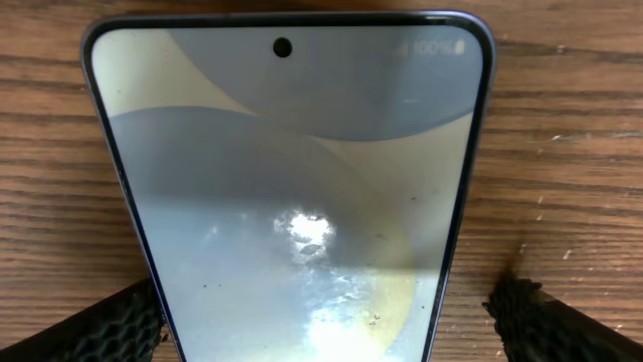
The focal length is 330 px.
The TCP, moving up or down in the tool frame to center on the phone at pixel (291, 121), needs to go 5 cm up.
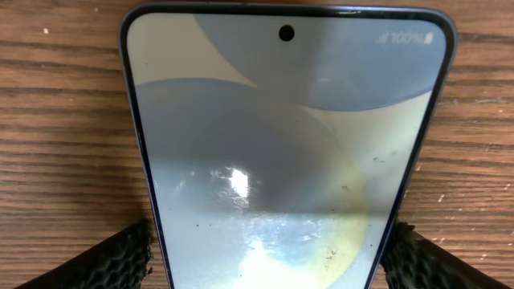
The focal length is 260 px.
The TCP, moving up or down in the tool frame to center on the phone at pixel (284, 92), needs to go 6 cm up.
